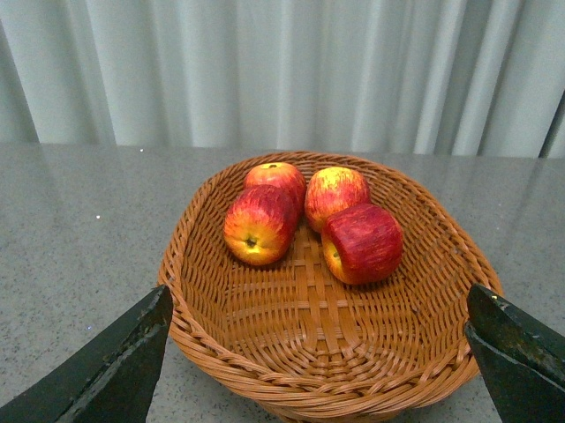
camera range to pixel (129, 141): 67.4 centimeters
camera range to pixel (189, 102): 63.9 centimeters
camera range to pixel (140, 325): 8.0 centimeters
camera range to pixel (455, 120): 65.9 centimeters
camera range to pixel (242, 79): 64.5 centimeters
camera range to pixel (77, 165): 58.0 centimeters
